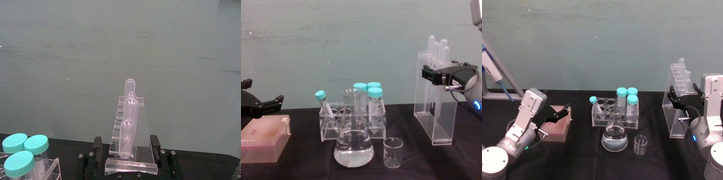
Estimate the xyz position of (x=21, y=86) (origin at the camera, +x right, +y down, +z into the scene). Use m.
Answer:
(-0.518, -0.021, 0.772)

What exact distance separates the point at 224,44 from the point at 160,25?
286 millimetres

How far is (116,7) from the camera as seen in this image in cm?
60.2

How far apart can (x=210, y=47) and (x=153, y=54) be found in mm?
244

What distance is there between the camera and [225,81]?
0.692m

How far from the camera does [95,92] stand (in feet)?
2.491

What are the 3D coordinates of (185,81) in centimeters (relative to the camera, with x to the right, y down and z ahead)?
(31.3, -4.4, 70.5)

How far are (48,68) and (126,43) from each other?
400mm

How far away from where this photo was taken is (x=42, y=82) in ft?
2.484

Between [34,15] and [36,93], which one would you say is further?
[36,93]

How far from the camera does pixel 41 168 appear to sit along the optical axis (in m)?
0.240

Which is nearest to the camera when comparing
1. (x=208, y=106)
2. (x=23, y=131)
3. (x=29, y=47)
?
(x=29, y=47)

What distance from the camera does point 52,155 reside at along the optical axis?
366 mm

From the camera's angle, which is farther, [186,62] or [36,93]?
[36,93]

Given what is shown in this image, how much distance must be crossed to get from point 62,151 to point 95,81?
0.412 m

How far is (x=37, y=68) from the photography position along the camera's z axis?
730mm

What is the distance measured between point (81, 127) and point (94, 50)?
44.5 centimetres

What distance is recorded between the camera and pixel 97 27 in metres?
0.638

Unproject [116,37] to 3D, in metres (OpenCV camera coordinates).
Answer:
(-0.015, -0.233, 0.649)

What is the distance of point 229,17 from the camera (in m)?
0.588

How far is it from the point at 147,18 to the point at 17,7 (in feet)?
1.832

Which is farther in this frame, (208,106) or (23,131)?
(23,131)

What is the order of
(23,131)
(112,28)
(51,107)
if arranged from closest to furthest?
(112,28), (51,107), (23,131)
